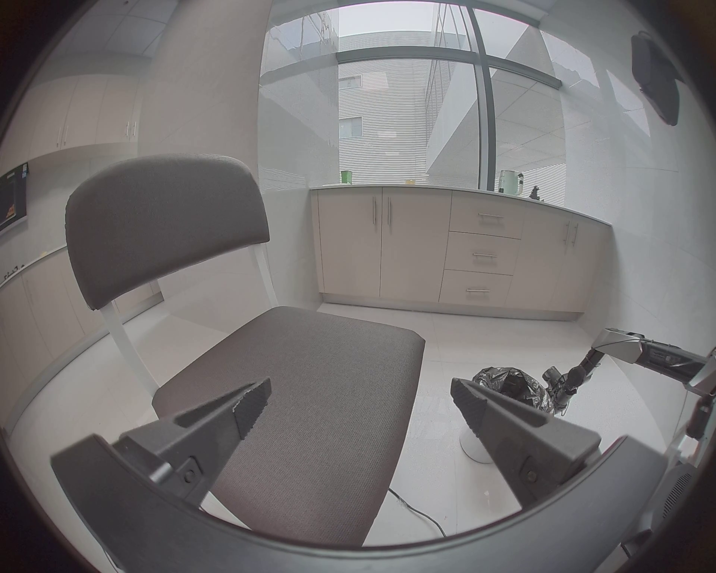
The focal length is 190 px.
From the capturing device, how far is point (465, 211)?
915mm

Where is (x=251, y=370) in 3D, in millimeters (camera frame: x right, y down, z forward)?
(-166, 131, 266)

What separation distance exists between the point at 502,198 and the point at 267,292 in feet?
3.864

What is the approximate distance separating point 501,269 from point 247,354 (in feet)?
4.148

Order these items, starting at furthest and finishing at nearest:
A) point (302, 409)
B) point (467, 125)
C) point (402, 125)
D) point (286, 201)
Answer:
point (402, 125), point (467, 125), point (286, 201), point (302, 409)

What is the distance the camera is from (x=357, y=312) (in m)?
1.285

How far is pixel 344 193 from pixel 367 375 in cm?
99.3

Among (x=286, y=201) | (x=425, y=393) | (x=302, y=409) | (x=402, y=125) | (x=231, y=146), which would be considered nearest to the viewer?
(x=302, y=409)

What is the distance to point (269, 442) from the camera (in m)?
0.166

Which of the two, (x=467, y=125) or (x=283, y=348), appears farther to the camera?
(x=467, y=125)

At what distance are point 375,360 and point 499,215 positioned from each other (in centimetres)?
107.3

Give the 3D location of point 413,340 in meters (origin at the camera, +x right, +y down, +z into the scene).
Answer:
(0.103, 0.098, 0.340)

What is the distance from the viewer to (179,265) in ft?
0.820

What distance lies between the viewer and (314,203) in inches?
42.09

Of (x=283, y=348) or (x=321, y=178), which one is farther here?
(x=321, y=178)

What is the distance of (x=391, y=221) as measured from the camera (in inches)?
40.50

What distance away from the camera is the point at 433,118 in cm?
126.6

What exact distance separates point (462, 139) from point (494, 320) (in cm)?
140.0

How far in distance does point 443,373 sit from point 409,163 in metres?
1.569

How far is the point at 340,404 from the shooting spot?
220 millimetres

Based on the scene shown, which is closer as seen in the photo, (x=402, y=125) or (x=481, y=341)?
(x=481, y=341)

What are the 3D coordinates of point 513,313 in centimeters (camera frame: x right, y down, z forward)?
(107.7, 18.3, 110.8)

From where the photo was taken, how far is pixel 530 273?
3.076ft
